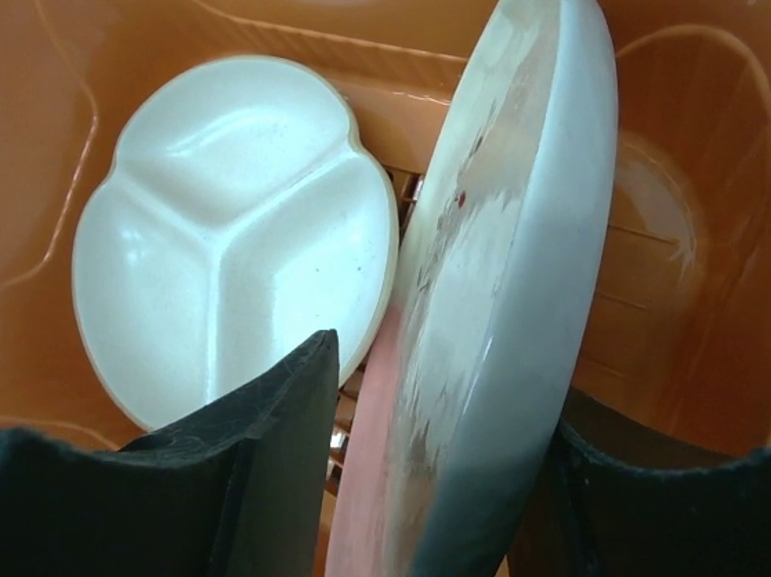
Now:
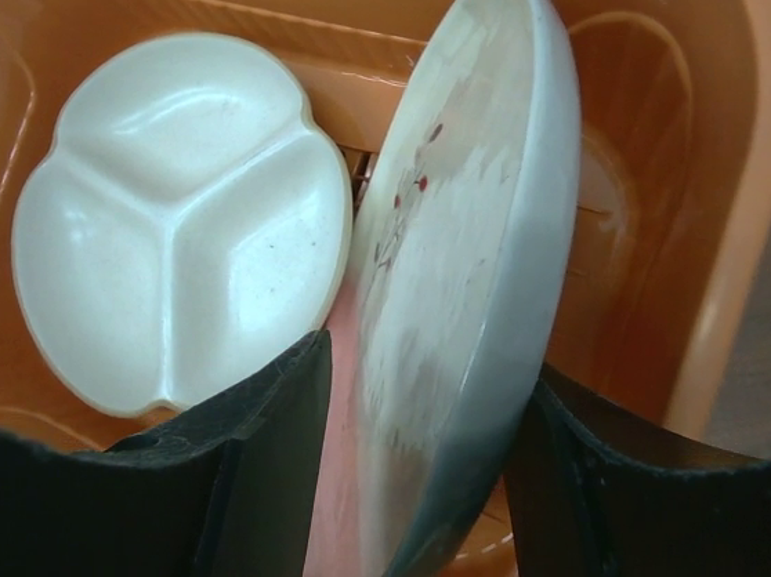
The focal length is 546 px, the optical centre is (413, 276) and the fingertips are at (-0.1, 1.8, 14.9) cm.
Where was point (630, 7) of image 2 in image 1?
[702, 19]
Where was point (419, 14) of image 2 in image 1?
[469, 30]
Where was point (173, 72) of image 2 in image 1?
[225, 95]
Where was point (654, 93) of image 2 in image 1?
[729, 112]
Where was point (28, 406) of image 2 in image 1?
[80, 422]
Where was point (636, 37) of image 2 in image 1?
[709, 54]
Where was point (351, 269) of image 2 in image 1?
[396, 296]
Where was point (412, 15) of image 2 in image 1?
[462, 32]
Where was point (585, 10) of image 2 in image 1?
[649, 23]
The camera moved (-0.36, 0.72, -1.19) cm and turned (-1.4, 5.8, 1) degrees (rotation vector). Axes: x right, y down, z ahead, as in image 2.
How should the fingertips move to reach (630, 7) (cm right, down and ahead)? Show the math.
In image 1: (702, 19)
Lens distortion: small
Without the rotation = (702, 19) rotated by (1.4, -5.8, -1) degrees = (633, 10)
Disparity in x = 633 − 630 = 3 px, too small to triangulate
Depth ≈ 17.2 cm
Right of the camera ≈ 7.0 cm
Down from the camera ≈ -8.6 cm
Offset = (right, down, depth) − fingertips = (7.0, -8.6, 17.2) − (-0.1, 1.8, 14.9) = (7.1, -10.4, 2.3) cm
If I closed now, would that point be between the fingertips? no
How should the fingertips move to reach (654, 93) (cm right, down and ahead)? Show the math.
In image 1: (729, 112)
Lens distortion: small
Without the rotation = (729, 112) rotated by (1.4, -5.8, -1) degrees = (658, 101)
Disparity in y = 101 − 93 = 8 px, too small to triangulate
Depth ≈ 19.5 cm
Right of the camera = (x − centre x) × depth ÷ focal length = (654 − 413) × 19.5 ÷ 546 = 8.6 cm
Down from the camera = (y − centre y) × depth ÷ focal length = (93 − 276) × 19.5 ÷ 546 = -6.5 cm
Offset = (right, down, depth) − fingertips = (8.6, -6.5, 19.5) − (-0.1, 1.8, 14.9) = (8.7, -8.3, 4.6) cm
If I closed now, would that point be between the fingertips? no
